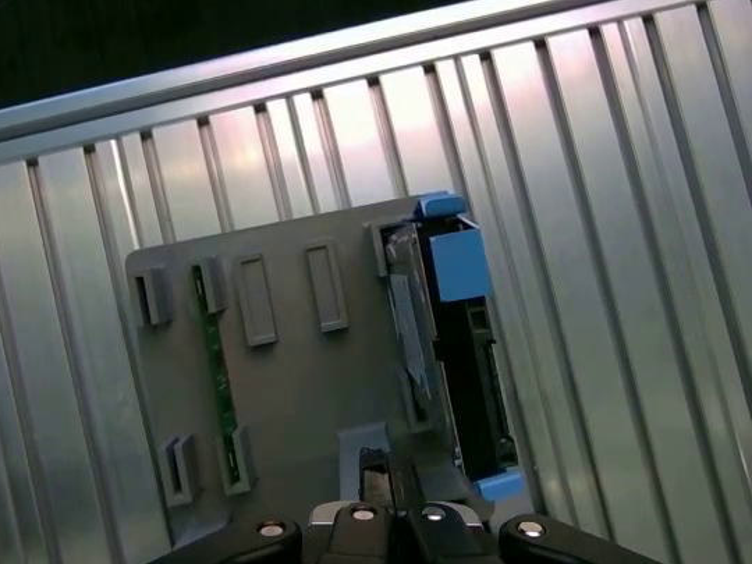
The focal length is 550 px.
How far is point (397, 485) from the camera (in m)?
0.139
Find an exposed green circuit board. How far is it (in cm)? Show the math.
Pixel: (209, 319)
Opposite edges: (198, 267), (239, 480)
Size in the image = √((239 − 198)² + (480 − 267)²) = 217 px
True size ≈ 13.4 cm
Distance = focal length × true size / size in the image = 550 × 13.4 / 217 = 34.0 cm
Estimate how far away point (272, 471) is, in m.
0.353
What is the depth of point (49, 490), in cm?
35.7
